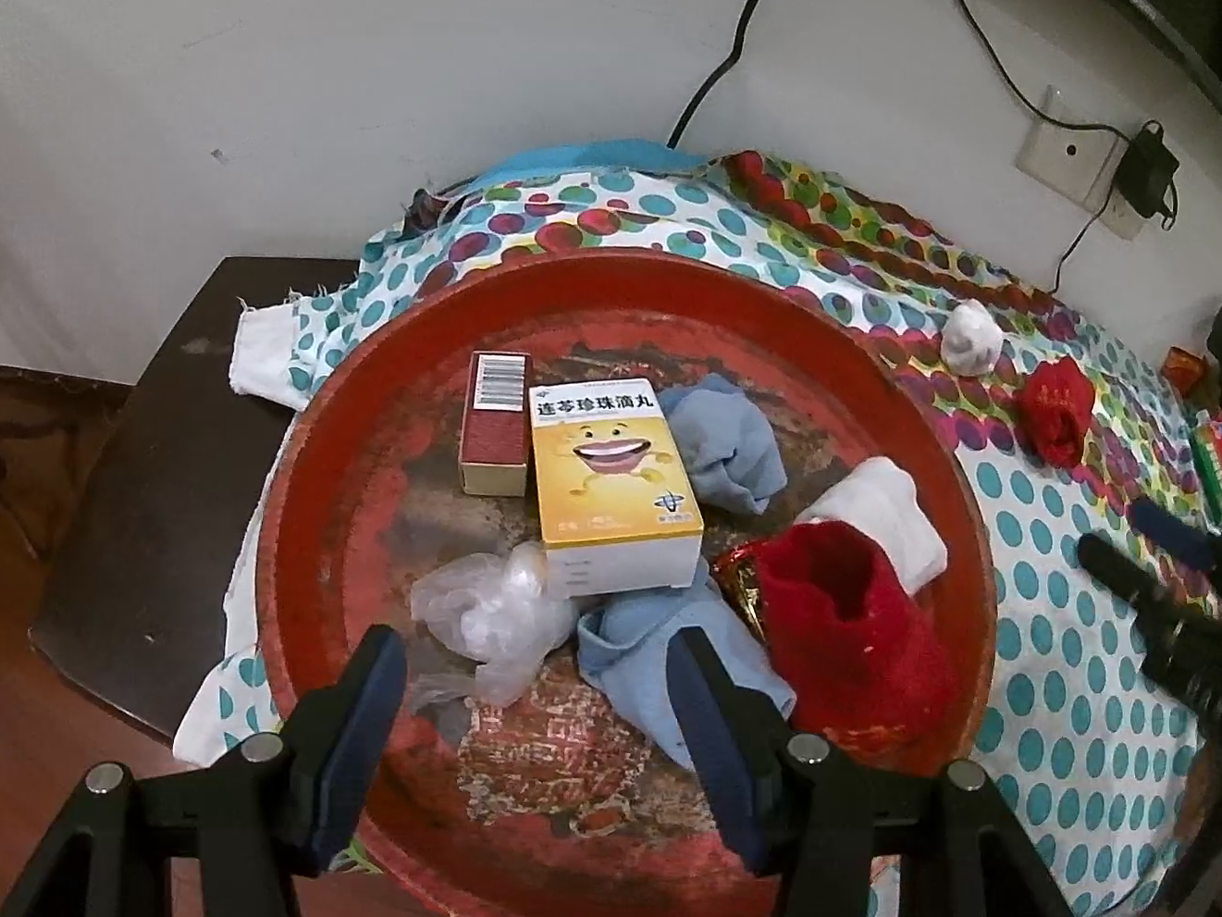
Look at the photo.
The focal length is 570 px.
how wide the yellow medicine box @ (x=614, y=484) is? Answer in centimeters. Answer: Just about 5.2cm.
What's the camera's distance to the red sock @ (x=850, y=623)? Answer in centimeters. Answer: It's roughly 16.9cm from the lens.
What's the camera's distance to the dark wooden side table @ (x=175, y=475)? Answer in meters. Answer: About 0.432m.
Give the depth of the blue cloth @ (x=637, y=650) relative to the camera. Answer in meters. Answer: 0.195m from the camera.
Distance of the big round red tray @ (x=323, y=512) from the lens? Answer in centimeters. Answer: It's roughly 24.5cm from the lens.
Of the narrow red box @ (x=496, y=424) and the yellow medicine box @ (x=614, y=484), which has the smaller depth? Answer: The yellow medicine box is closer to the camera.
